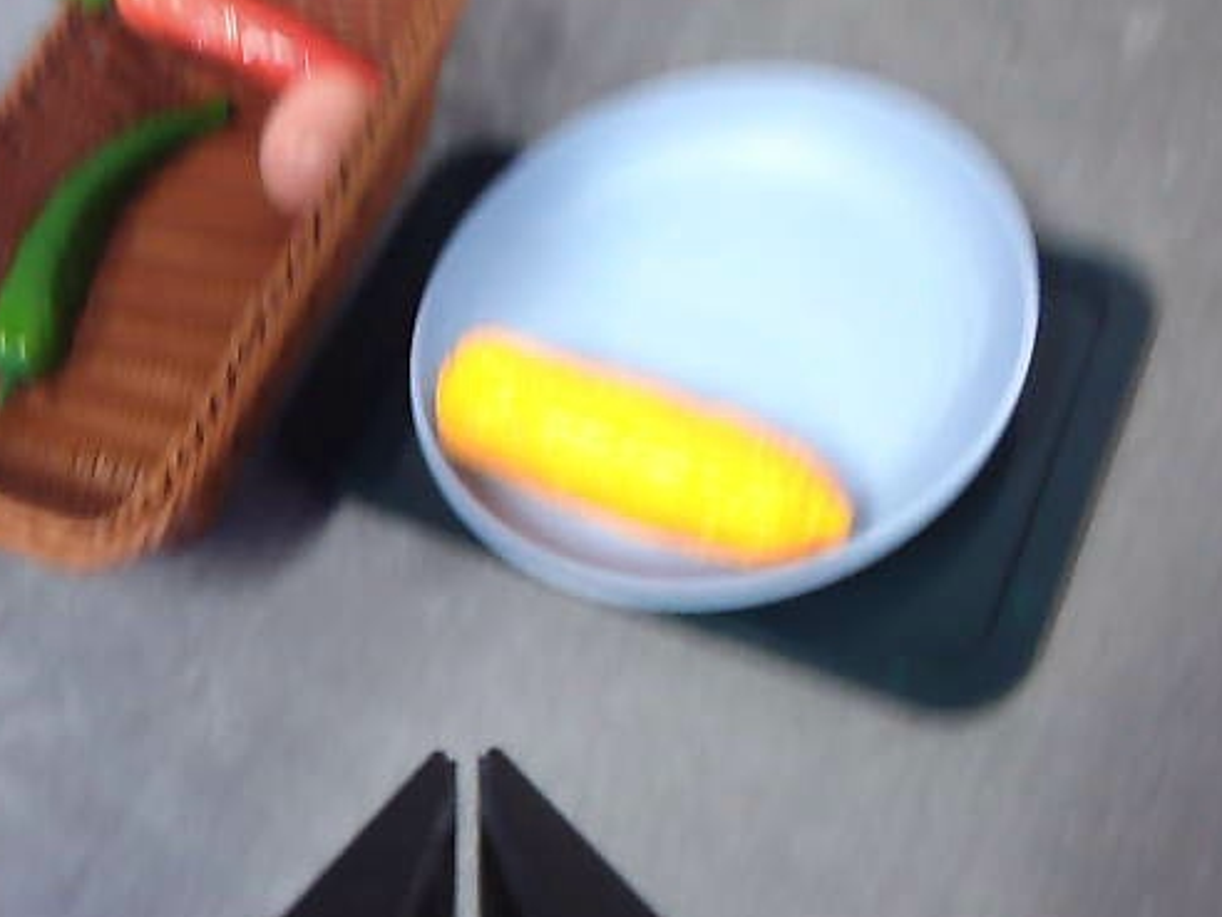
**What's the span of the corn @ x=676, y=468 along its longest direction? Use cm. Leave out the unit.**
13.4

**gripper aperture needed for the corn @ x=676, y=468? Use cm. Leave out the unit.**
4.3

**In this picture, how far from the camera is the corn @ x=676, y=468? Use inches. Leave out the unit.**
13.0

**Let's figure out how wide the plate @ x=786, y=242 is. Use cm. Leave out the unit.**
19.6

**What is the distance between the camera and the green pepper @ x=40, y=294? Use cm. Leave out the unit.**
45.3

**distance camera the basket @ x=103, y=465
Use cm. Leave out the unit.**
43.6

